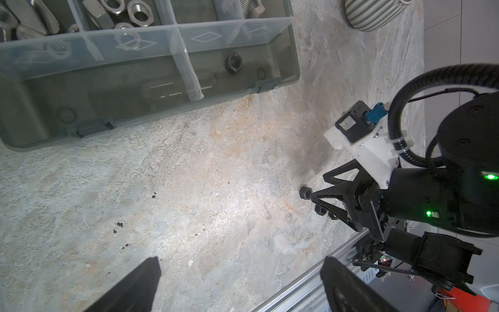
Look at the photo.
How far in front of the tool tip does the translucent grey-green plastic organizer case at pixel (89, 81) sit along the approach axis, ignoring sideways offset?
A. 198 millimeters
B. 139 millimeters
B
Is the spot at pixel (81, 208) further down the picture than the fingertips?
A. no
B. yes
A
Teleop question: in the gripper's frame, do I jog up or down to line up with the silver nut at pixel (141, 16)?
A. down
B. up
B
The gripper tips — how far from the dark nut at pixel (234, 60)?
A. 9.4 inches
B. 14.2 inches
A
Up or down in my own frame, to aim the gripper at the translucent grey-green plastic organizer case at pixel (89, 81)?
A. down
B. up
B
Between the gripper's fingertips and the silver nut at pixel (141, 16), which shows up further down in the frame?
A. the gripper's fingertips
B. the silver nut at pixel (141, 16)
A
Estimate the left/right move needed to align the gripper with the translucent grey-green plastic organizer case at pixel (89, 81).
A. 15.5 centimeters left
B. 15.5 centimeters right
A
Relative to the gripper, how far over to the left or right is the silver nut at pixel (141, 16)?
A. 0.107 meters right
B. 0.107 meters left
B
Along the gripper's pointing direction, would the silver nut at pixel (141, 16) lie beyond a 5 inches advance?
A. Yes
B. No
A
